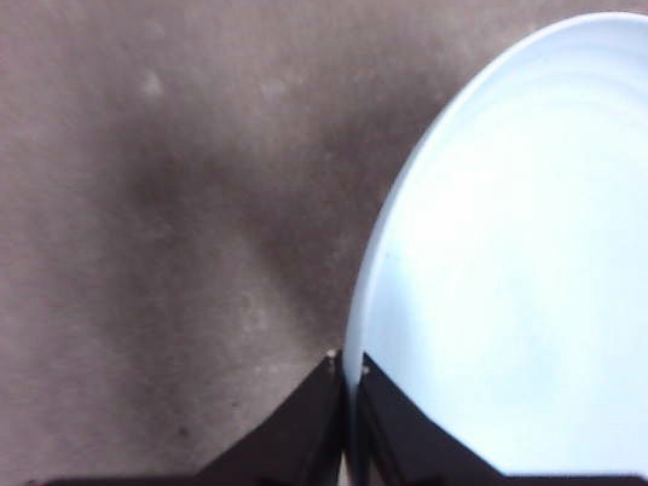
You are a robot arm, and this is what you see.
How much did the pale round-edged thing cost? The photo can't tell us that.
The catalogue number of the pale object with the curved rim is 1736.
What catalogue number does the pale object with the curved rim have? Its catalogue number is 1736.
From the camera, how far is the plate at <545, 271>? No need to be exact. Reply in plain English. The depth is 18 cm.
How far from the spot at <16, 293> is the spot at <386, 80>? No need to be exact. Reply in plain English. Just about 25 cm.
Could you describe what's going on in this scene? A close-up view shows a smooth, pale object with a curved rim filling much of the right side. Behind it is a blurry brownish surface with darker shadowy patches. Dark gripper fingers reach in from the bottom edge, on either side of the rim.
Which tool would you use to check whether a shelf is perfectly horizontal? A spirit level.
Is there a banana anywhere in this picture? No, there is no banana in view.
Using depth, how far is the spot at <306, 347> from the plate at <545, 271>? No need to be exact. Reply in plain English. Approximately 15 cm.
